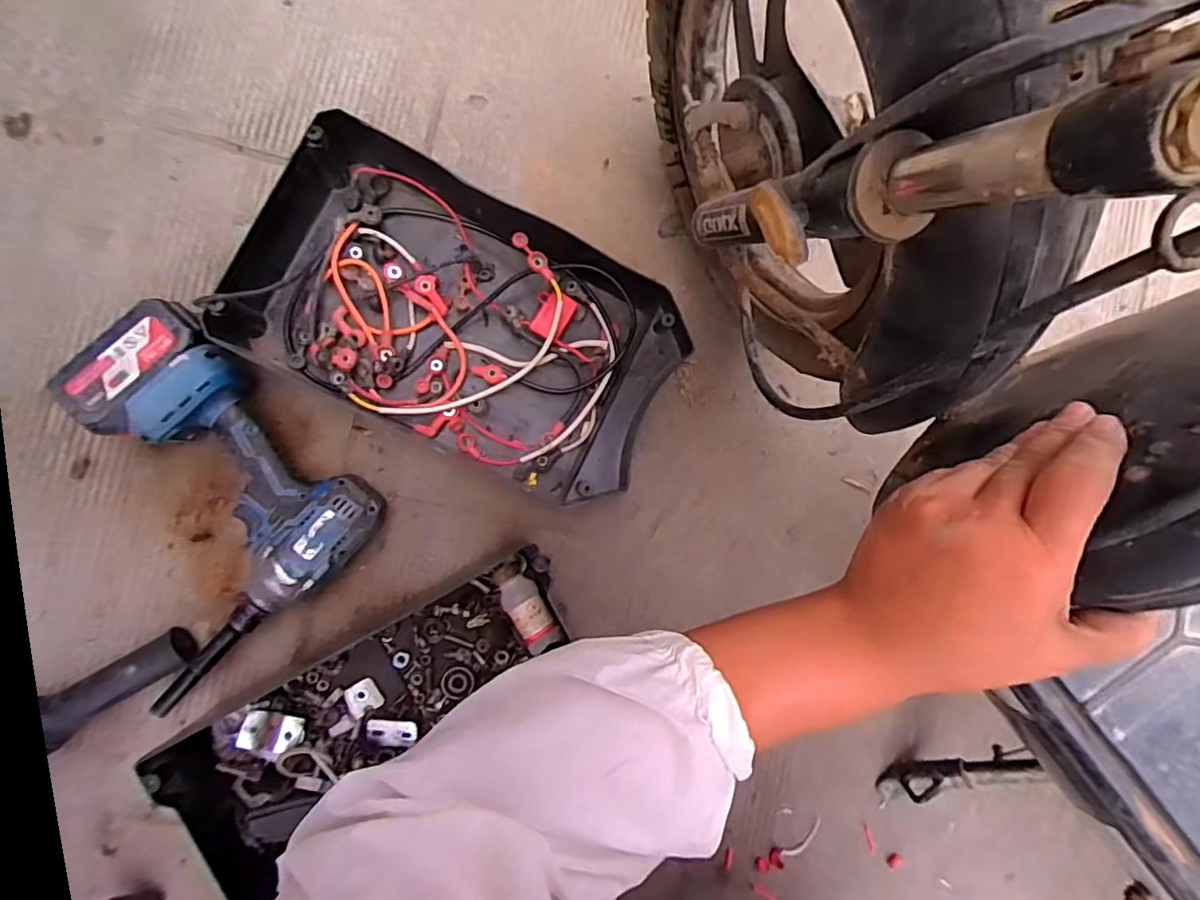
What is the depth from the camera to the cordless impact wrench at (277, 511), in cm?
49.4
